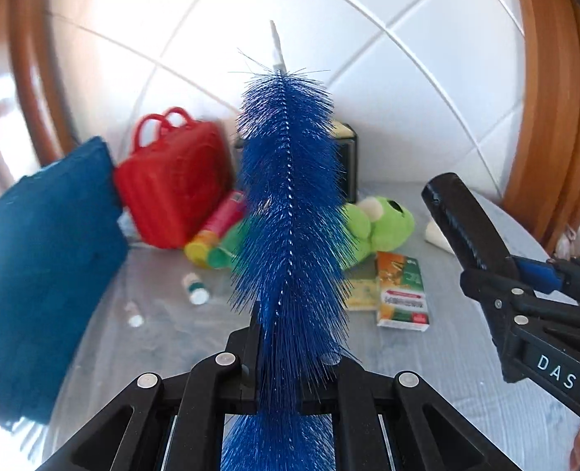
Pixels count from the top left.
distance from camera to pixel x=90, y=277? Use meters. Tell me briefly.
Along the camera's viewing axis, pixel x=90, y=277 is 0.382 m out.
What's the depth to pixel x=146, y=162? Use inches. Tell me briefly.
In this image, the depth of pixel x=146, y=162 is roughly 15.9 in.
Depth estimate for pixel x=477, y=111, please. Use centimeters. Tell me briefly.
The camera sees pixel x=477, y=111 at a depth of 51.2 cm.
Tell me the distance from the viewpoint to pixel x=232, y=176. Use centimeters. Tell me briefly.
Pixel x=232, y=176 appears at a camera distance of 68.6 cm.
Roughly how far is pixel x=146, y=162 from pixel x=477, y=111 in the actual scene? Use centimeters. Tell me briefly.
The distance of pixel x=146, y=162 from pixel x=477, y=111 is about 83.1 cm.
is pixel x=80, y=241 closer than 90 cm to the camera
Yep.
